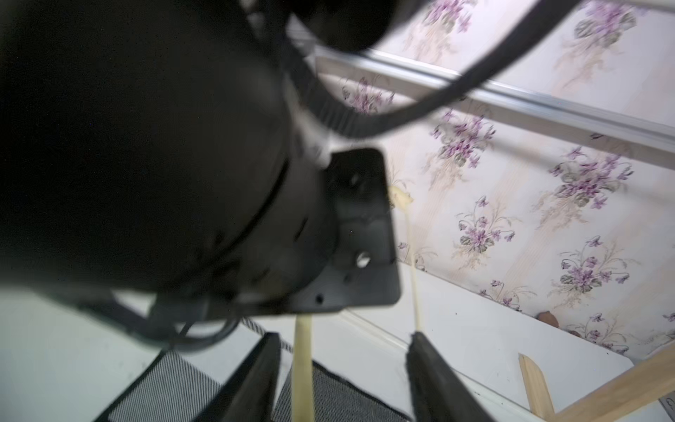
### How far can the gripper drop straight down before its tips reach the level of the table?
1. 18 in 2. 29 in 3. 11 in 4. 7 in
3

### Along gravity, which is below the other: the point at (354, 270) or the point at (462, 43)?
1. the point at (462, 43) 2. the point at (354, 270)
2

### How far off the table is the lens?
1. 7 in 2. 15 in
2

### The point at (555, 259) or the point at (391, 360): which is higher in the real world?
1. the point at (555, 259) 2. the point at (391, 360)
1

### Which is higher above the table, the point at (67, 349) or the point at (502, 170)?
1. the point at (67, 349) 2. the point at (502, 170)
2

